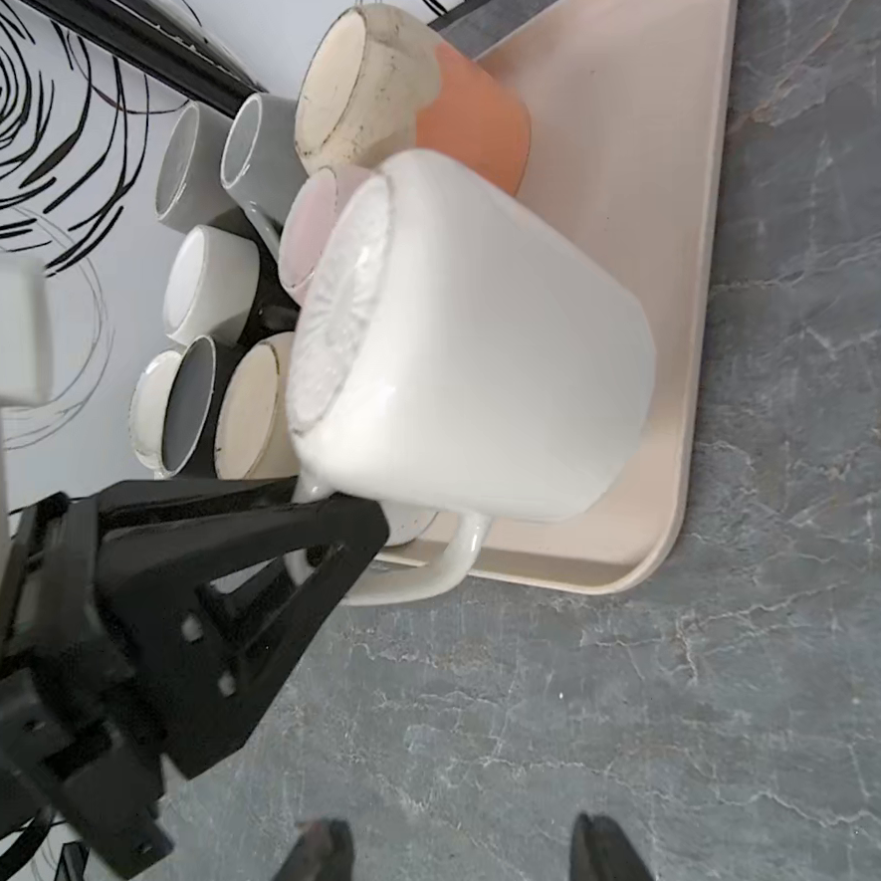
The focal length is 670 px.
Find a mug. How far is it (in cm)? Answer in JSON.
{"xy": [471, 375], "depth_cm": 16.7}
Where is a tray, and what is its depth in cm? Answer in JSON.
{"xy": [616, 68], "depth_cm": 30.9}
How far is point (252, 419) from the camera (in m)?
0.308
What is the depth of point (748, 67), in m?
0.260
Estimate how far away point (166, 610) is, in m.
0.175
